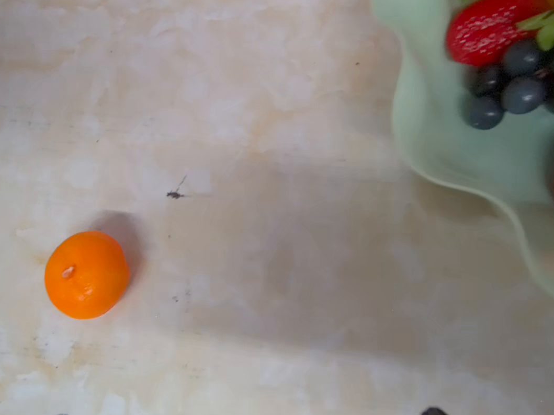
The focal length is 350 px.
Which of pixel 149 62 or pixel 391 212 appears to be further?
pixel 149 62

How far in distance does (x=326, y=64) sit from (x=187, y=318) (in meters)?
0.174

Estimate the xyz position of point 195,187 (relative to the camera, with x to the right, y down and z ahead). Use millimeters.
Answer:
(-51, -11, 213)

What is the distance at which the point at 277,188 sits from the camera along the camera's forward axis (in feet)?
0.702

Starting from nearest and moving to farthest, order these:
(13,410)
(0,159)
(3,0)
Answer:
(13,410), (0,159), (3,0)

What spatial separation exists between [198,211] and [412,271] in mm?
126

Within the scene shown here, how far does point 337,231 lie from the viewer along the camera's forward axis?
207 mm

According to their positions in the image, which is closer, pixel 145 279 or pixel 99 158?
pixel 145 279

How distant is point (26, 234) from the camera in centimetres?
20.3

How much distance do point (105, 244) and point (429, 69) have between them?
0.205 m

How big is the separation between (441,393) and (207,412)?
0.121 meters

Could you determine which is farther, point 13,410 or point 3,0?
point 3,0

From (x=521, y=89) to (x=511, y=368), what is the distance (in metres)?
0.134

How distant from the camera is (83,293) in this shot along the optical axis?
166mm

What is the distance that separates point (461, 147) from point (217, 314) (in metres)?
0.168

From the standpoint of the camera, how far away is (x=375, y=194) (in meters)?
0.214

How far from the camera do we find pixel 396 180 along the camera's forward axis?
0.216 meters

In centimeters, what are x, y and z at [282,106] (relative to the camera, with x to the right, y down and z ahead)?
(0.2, -6.0, 23.0)

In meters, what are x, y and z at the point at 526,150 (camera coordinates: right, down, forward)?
(0.143, -0.030, 0.221)

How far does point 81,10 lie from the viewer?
0.252 metres

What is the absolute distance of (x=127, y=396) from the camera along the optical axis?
0.178 meters

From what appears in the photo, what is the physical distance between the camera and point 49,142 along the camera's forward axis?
0.221 metres

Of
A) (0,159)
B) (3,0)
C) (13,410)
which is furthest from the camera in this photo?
(3,0)
